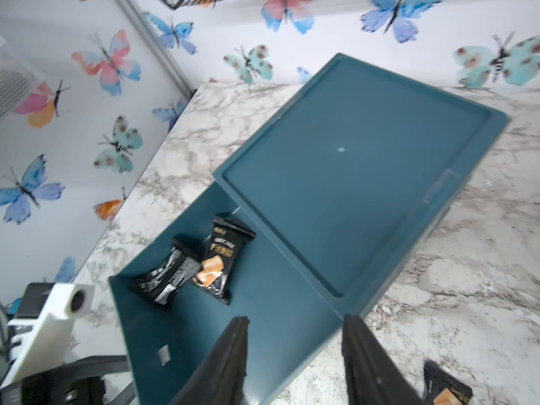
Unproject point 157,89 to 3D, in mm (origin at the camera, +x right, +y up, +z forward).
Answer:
(-338, 322, 743)

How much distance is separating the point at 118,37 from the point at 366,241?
77.6 cm

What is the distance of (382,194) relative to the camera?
182 millimetres

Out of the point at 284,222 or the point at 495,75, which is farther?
the point at 495,75

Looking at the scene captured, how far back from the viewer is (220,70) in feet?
2.31

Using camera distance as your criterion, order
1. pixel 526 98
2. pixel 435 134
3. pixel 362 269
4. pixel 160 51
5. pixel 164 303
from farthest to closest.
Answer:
pixel 160 51
pixel 526 98
pixel 164 303
pixel 435 134
pixel 362 269

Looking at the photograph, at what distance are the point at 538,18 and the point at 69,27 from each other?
0.90 metres

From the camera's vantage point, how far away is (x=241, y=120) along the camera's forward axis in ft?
2.05

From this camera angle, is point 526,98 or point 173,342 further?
point 526,98

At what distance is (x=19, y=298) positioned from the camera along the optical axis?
0.57m

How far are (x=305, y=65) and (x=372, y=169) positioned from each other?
0.47m

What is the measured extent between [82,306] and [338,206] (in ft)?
0.89

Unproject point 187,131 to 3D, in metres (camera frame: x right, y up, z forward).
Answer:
(-0.230, 0.189, 0.683)

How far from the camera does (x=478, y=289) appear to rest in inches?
12.00

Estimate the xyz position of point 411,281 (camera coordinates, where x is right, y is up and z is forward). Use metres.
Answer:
(0.216, -0.111, 0.338)

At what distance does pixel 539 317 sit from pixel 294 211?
1.161ft

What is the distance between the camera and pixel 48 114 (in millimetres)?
557

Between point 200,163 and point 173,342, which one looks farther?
point 200,163

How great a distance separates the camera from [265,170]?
23.5 cm

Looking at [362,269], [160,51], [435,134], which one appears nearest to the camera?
[362,269]

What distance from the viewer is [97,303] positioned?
52.3 centimetres

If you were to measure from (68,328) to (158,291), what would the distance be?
0.08 m

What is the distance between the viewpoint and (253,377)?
0.23 metres
